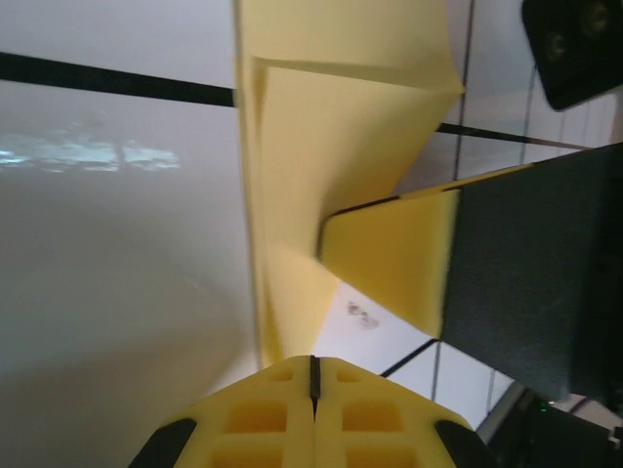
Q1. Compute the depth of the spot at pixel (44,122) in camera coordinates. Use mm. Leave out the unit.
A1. 62

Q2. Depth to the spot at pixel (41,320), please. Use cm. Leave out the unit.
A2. 6.6

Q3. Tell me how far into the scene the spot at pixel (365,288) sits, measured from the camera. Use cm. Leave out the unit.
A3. 10.4

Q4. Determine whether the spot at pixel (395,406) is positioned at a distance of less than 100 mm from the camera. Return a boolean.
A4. true

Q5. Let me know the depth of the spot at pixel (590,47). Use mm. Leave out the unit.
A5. 112

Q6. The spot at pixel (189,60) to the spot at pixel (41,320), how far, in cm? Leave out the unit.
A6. 5.6

